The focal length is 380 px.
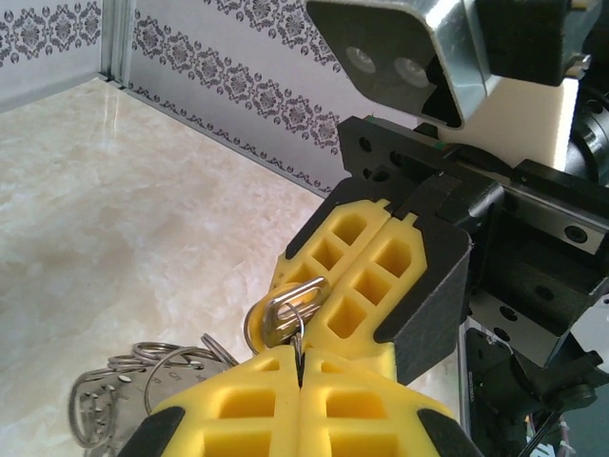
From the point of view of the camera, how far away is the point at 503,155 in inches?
4.84

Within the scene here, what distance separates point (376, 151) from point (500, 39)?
0.067 m

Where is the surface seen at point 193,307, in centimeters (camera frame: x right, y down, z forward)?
(-11.4, 8.2, 40.9)

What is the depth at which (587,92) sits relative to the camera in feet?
0.467

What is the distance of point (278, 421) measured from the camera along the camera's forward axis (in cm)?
6.0

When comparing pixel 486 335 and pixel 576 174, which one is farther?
pixel 486 335

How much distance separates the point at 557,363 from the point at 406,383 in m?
0.348

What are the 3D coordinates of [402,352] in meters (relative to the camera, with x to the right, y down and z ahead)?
(0.030, 0.035, 0.108)

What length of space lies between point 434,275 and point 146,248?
399 mm

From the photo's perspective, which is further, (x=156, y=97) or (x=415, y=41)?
(x=156, y=97)

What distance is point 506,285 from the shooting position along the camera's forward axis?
131mm

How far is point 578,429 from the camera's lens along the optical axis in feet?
1.628

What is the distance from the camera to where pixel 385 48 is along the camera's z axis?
0.292 feet

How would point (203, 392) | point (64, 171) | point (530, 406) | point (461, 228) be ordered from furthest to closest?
point (64, 171), point (530, 406), point (461, 228), point (203, 392)

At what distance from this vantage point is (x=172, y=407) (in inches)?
2.51

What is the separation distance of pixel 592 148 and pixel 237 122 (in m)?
0.646

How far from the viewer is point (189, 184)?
0.545 meters
